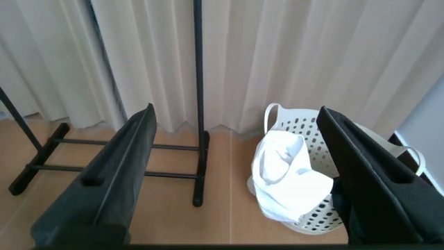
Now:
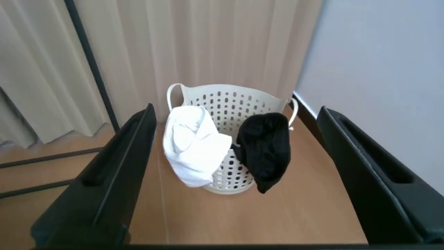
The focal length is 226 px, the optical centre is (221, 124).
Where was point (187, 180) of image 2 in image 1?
[268, 212]
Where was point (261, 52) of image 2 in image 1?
[369, 82]
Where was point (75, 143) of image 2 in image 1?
[156, 135]
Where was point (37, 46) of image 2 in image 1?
[151, 45]
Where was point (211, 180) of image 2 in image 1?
[298, 221]
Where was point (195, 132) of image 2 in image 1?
[288, 162]
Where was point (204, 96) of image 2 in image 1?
[296, 120]
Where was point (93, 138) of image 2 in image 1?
[172, 134]
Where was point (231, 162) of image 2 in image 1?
[321, 206]
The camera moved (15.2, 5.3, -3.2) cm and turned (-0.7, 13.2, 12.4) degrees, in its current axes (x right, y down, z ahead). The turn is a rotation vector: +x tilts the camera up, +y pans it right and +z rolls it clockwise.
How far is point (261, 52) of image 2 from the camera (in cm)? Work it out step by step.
Same point in image 1: (369, 82)
Lens distortion: small
Without the rotation = (369, 82) rotated by (0.7, -13.2, -12.4) degrees = (293, 61)
Parallax in x = 293 − 261 = 32 px
Pixels from centre = 293 − 221 = 72 px
Depth = (focal length × move right − pixels from centre × move ahead) ÷ parallax = (226 × 15.2 − 72 × (-3.2)) ÷ 32 = (3435.2 − (-230.4)) ÷ 32 = 3665.6 ÷ 32 = 114.5 cm
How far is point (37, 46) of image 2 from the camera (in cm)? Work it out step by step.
Same point in image 1: (151, 45)
Lens distortion: too large to triangulate
Depth ≈ 79.6 cm
